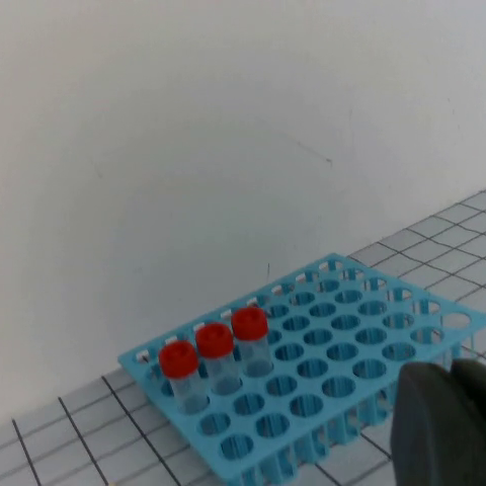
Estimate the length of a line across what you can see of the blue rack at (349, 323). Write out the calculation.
Actual span ≈ 27.3 cm
Edges: (179, 430), (448, 301)
Span in the image = √((448 − 179)² + (430 − 301)²) = 298 px
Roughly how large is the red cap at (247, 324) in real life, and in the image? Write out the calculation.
Actual span ≈ 3.0 cm
Edges: (232, 328), (267, 320)
Span in the image = √((267 − 232)² + (328 − 320)²) = 36 px
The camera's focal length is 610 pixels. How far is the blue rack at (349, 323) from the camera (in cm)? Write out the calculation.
Distance from the camera = focal length × actual span / span in the image = 610 × 27.3 / 298 = 55.9 cm
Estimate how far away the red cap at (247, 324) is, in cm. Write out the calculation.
Distance from the camera = focal length × actual span / span in the image = 610 × 3.0 / 36 = 50.8 cm
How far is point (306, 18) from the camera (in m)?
0.660
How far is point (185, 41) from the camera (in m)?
0.603
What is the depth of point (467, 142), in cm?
84.4
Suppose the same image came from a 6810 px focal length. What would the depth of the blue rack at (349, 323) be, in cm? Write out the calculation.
Distance from the camera = focal length × actual span / span in the image = 6810 × 27.3 / 298 = 623.9 cm
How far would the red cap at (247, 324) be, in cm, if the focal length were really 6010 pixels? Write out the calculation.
Distance from the camera = focal length × actual span / span in the image = 6010 × 3.0 / 36 = 500.8 cm
